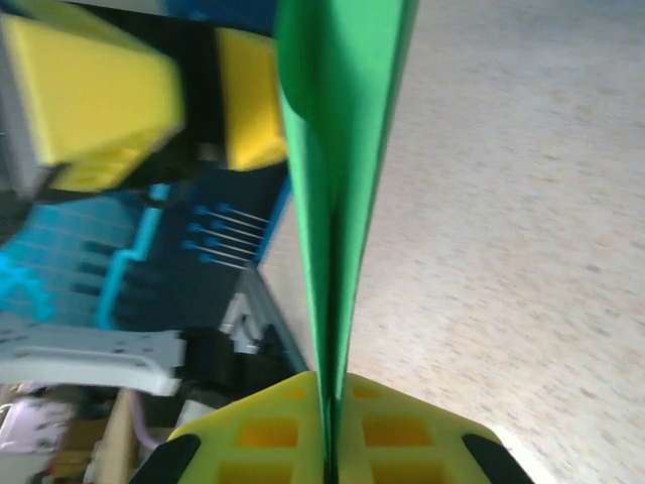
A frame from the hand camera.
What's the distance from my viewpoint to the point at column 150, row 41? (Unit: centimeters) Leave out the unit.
16

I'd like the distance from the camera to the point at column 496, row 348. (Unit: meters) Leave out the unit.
0.28

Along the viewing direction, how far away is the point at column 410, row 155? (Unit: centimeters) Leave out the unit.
44

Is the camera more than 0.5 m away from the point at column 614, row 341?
no

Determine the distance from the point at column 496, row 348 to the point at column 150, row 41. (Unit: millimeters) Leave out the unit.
281

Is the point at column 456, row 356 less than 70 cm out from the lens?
yes

